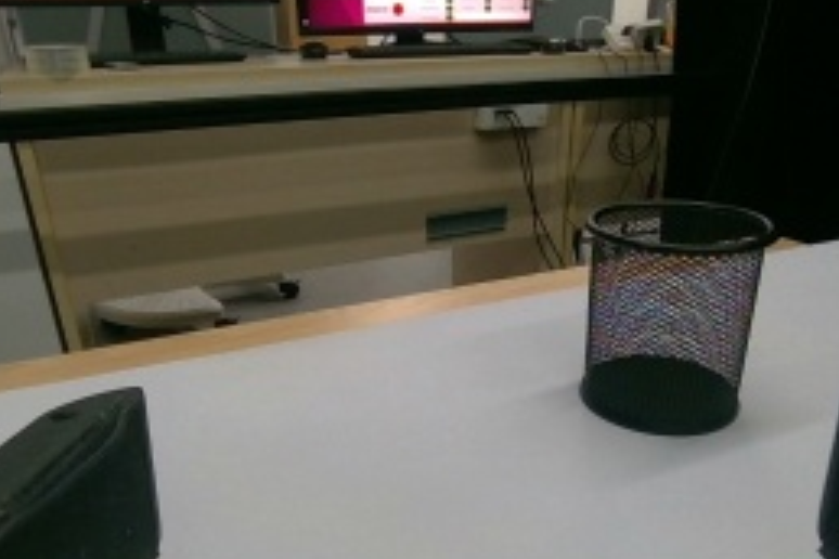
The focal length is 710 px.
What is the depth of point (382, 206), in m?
1.571
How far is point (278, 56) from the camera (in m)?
1.580
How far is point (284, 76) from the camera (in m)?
1.340
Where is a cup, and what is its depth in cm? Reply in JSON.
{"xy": [674, 248], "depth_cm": 31.3}
